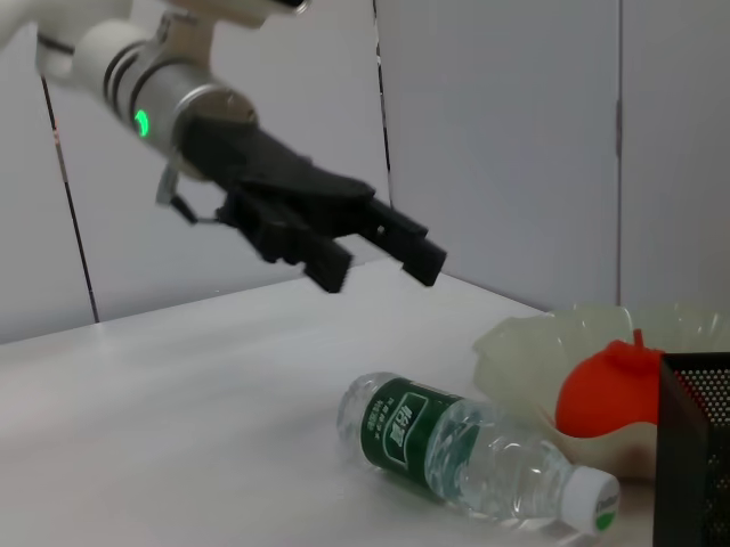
Check whether the width of the bottle is under 13 cm. Write 1 for yes and 0 for no. 1
What's the range from the camera to the pen holder? 28.8 cm
If I drew a straight line from the bottle at (457, 445) to the pen holder at (692, 443), how long would it be? 13.5 cm
